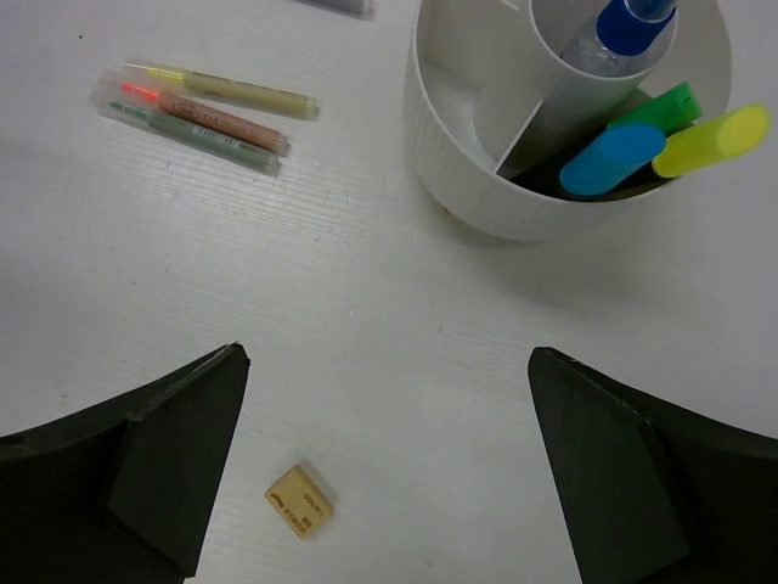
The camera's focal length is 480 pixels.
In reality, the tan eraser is 0.033 m wide.
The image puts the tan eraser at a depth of 0.256 m.
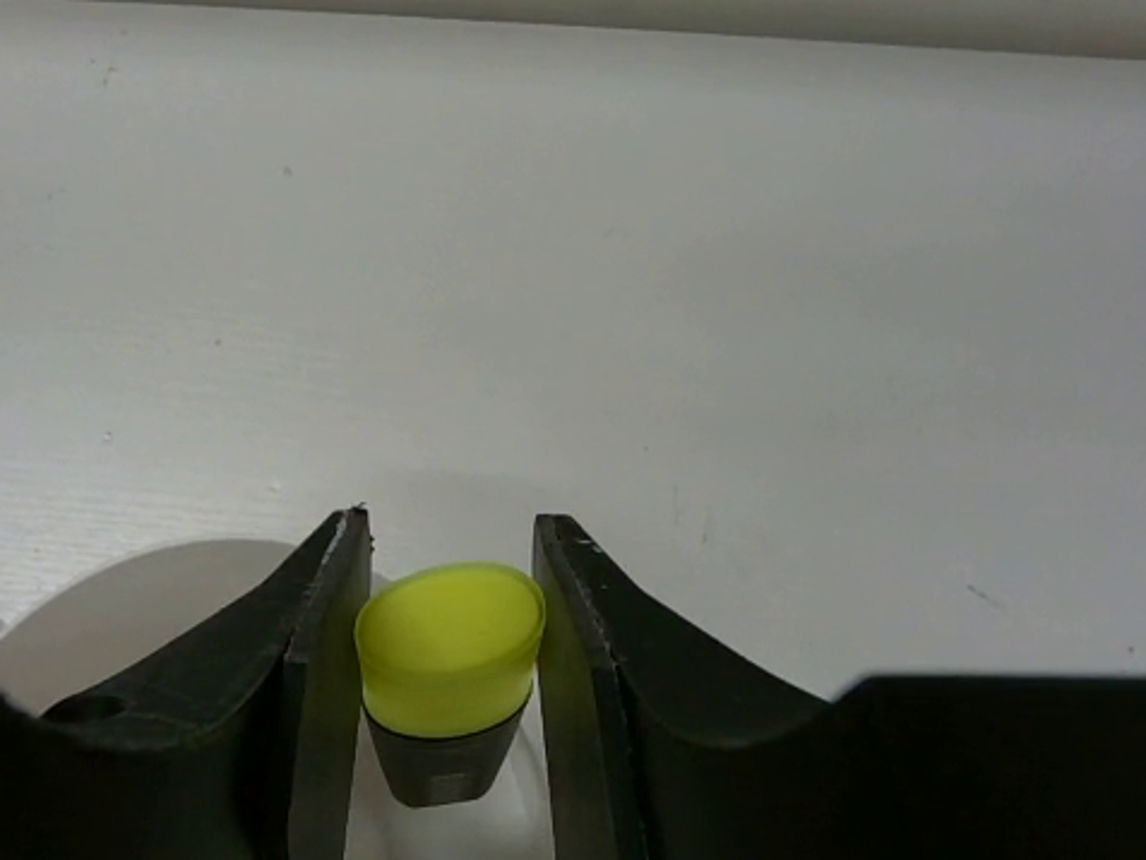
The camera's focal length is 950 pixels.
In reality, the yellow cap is 0.023 m wide.
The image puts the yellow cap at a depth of 0.120 m.
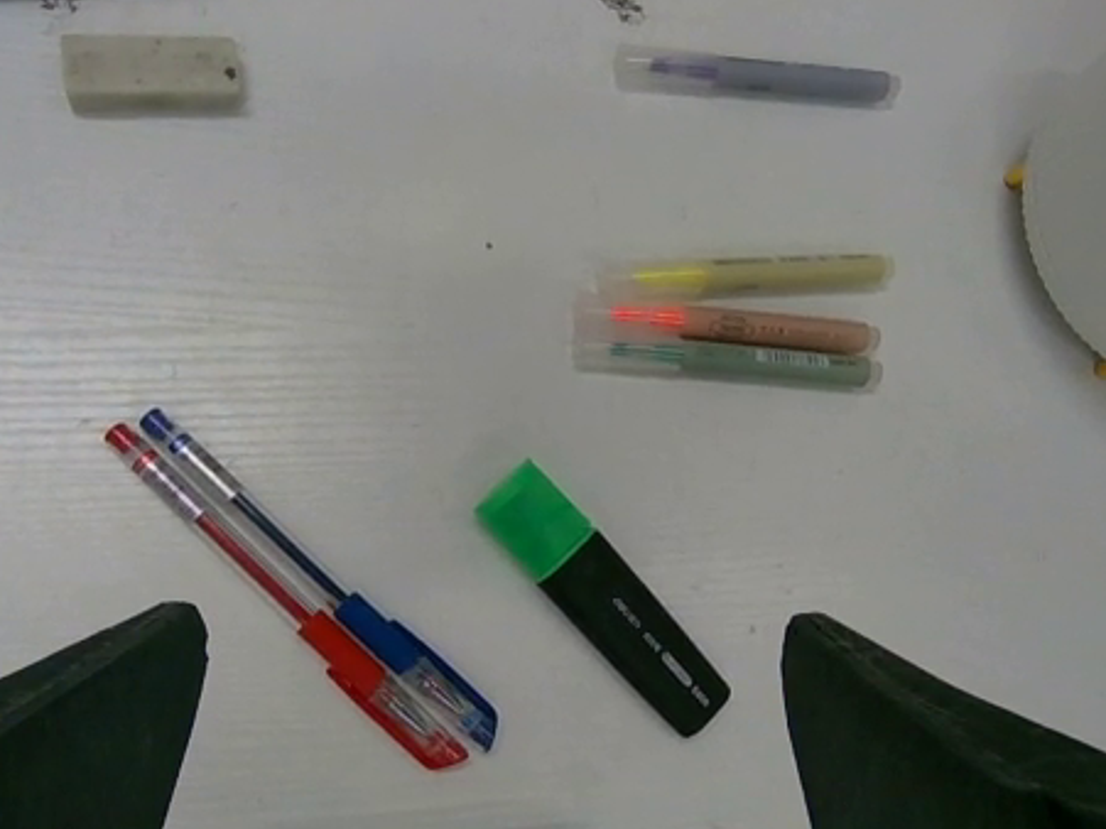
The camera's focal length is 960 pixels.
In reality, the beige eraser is 0.023 m wide.
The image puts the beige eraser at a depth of 0.303 m.
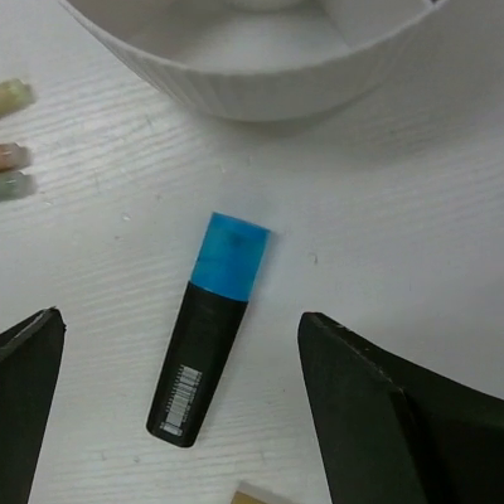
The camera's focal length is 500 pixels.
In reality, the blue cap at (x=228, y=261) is 0.026 m wide.
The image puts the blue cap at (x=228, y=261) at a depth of 0.208 m.
